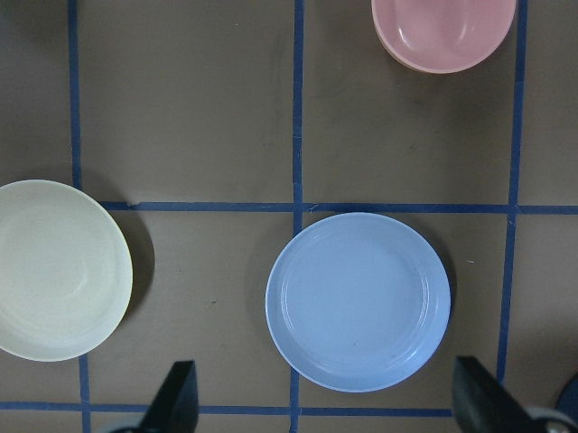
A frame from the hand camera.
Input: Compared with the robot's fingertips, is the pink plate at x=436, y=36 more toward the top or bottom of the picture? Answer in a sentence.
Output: The pink plate at x=436, y=36 is nearer the top of the picture than the robot's fingertips.
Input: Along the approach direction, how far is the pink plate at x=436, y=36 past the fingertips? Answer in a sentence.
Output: The forward distance from the fingertips along the approach axis to the pink plate at x=436, y=36 is 311mm.
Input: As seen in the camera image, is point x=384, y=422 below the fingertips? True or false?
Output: True.
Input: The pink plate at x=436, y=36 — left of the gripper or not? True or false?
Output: False.
